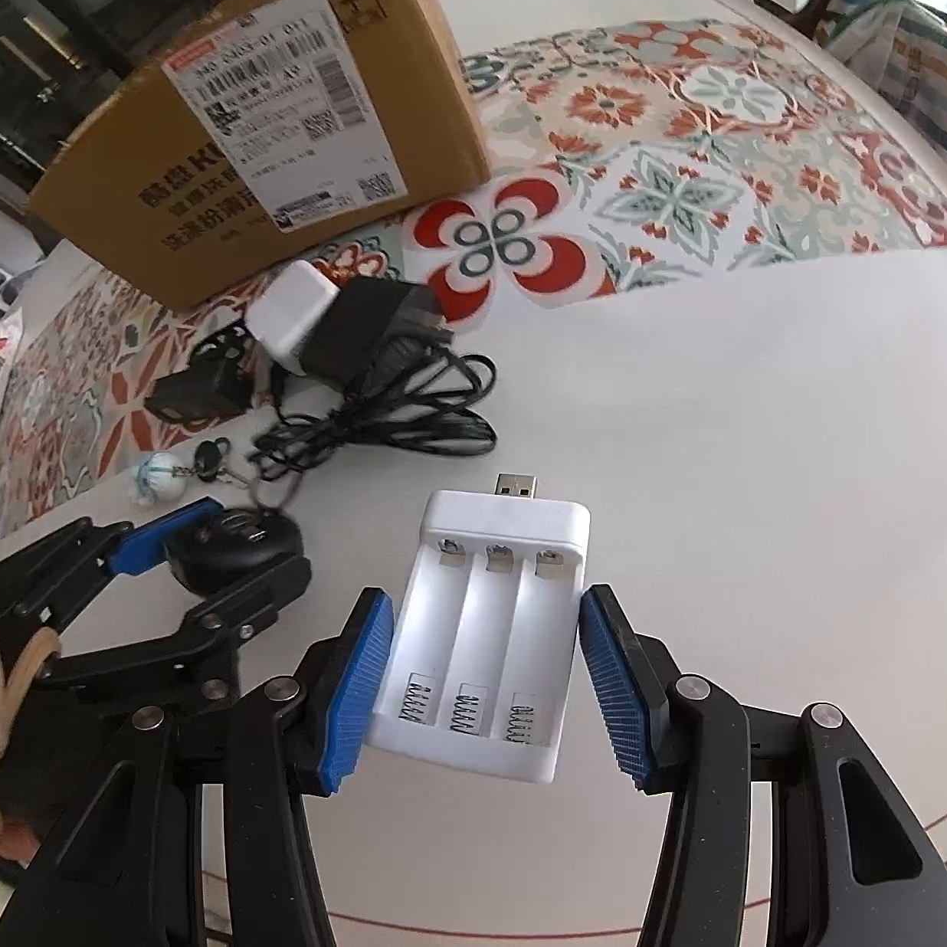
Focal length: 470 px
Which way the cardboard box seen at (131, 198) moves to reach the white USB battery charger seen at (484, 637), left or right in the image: right.
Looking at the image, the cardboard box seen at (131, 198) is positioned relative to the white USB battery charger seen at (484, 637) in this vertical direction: up.
